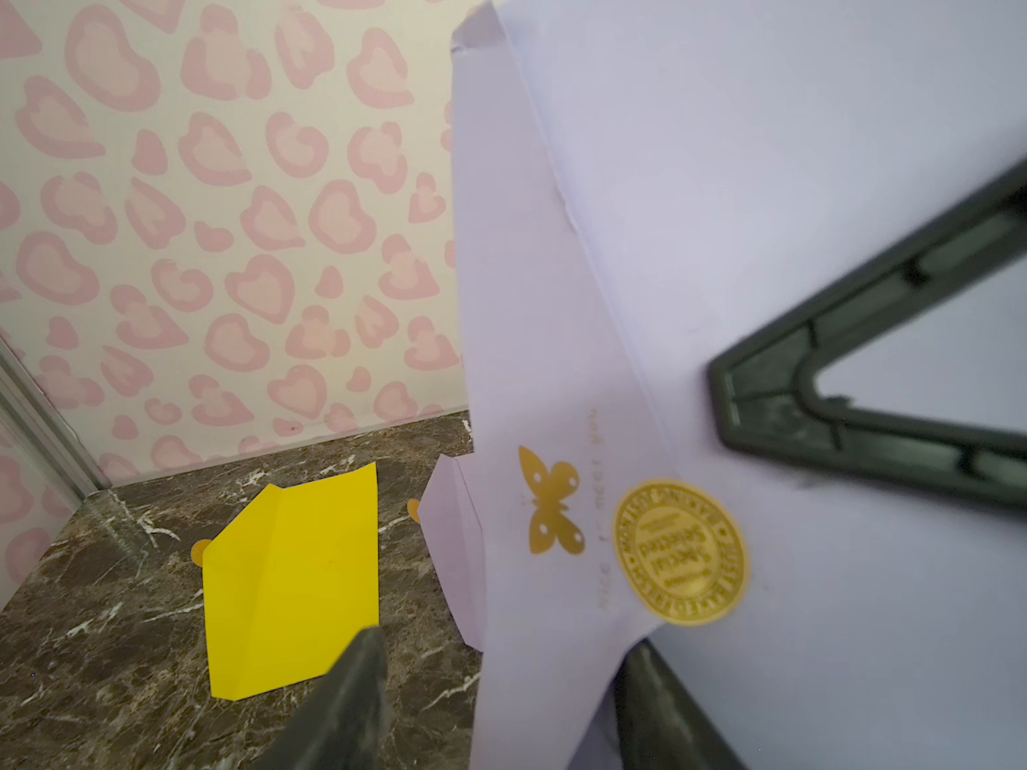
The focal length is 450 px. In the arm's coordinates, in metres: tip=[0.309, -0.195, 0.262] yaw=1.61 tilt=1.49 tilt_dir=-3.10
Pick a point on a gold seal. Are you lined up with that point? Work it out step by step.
Gold seal: at (678, 552)
Spot straight below the gripper: (496, 651)
Offset right in the picture ~ 0.034 m
Offset up in the picture ~ -0.001 m
Picture right, in the arm's axes = (cos(yaw), sin(yaw)) = (cos(1.61), sin(1.61)) = (-0.039, 0.999)
Picture up, in the arm's axes = (-sin(yaw), cos(yaw)) = (-0.999, -0.039)
Move = offset right * picture right + offset up * picture up = 0.034 * (-0.039, 0.999) + (-0.001) * (-0.999, -0.039) = (0.000, 0.034) m
New position = tip + move = (0.309, -0.195) + (0.000, 0.034) = (0.309, -0.161) m
Distance to move = sqrt(0.000**2 + 0.034**2) = 0.034 m
Lined up (within 0.02 m)? 0.034 >= 0.02, so no
